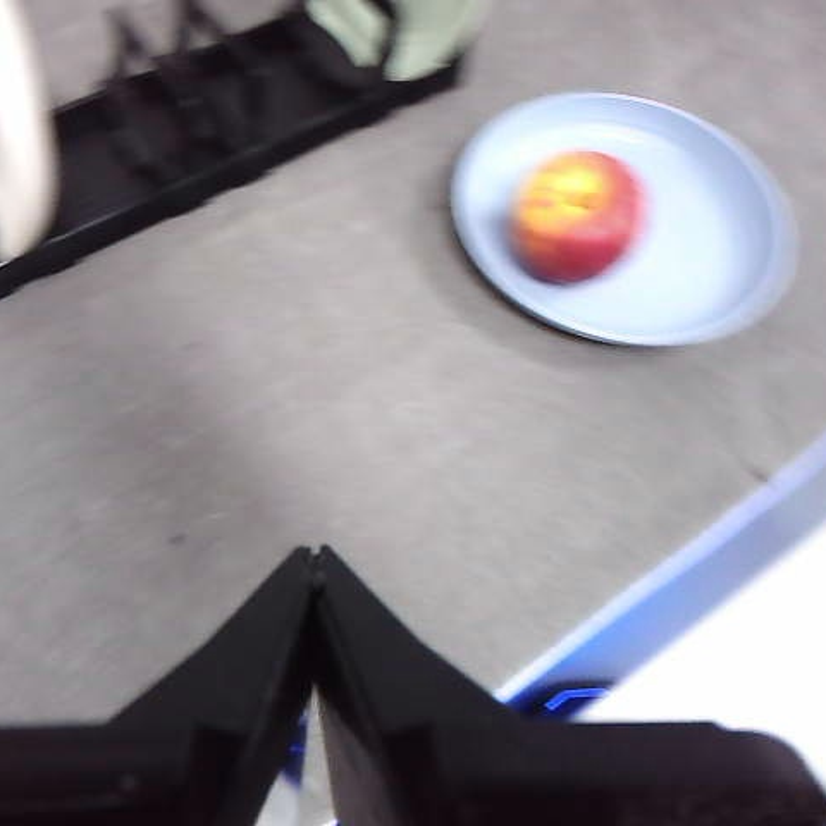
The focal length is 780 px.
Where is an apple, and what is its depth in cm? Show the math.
Location: (577, 214)
Opposite edges: (508, 217), (642, 217)
Size in pixels = 642 - 508 = 134 px
Real size ≈ 7.5 cm
Depth = focal length × real size / size in pixels = 780 × 7.5 / 134 = 43.7 cm
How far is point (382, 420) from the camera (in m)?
0.447
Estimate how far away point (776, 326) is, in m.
0.471
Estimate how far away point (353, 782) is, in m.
0.090
